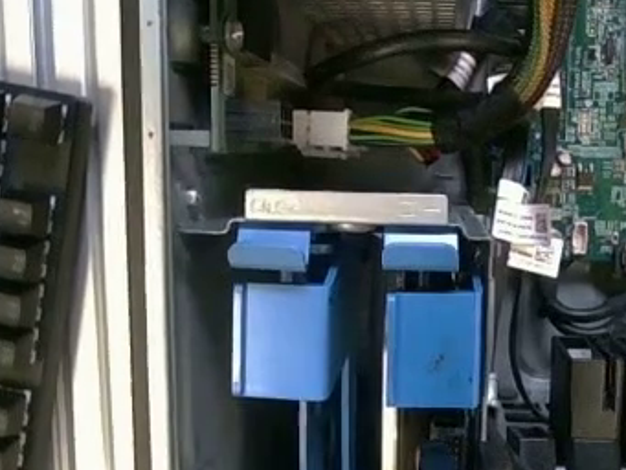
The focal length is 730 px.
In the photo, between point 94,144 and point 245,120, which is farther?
point 94,144

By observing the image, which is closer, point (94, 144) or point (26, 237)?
point (26, 237)

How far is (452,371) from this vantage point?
0.520 feet

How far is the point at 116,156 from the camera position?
33.7 centimetres

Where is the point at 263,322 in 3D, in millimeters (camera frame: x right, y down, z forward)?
(-11, 19, 164)

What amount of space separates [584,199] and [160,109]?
19.3 centimetres

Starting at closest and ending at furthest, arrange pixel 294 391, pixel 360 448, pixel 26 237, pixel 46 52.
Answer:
pixel 294 391, pixel 360 448, pixel 26 237, pixel 46 52

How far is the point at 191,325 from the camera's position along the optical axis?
0.167 meters

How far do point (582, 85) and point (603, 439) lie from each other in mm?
139

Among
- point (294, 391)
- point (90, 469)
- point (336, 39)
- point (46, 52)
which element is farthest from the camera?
point (90, 469)

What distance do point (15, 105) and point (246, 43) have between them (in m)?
0.158

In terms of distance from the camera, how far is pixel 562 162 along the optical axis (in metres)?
0.269

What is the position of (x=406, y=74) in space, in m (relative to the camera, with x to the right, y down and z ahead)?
(0.039, -0.066, 0.295)

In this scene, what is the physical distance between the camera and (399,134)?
0.219 metres

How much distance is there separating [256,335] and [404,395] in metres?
0.036

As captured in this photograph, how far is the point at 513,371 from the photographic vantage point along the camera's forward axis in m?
0.290

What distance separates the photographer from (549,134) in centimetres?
23.2

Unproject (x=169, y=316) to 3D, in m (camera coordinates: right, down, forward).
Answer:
(-0.029, 0.017, 0.155)

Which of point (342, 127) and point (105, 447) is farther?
point (105, 447)

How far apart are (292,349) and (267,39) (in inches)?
3.12

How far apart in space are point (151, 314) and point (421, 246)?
5.7 cm

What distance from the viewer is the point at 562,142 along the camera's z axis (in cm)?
28.1

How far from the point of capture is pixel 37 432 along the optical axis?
0.340 m
